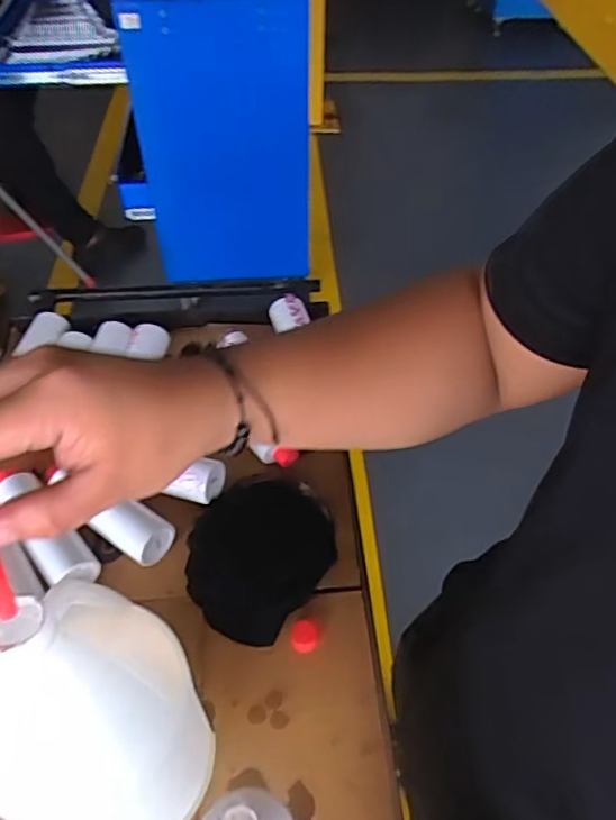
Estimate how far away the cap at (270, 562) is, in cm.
67.4
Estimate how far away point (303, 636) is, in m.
0.612
